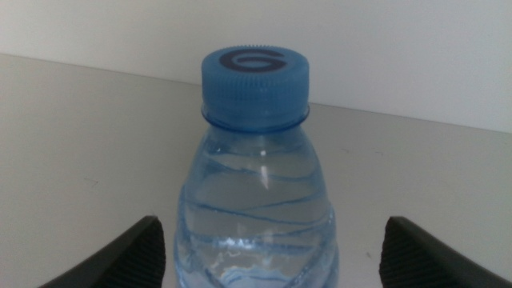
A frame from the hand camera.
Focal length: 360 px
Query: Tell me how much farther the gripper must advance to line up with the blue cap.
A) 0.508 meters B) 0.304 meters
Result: B)
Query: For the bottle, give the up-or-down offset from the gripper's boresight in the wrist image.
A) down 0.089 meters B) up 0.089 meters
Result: A)
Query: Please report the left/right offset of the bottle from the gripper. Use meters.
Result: left 0.009 meters
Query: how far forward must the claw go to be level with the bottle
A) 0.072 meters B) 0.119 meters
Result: B)
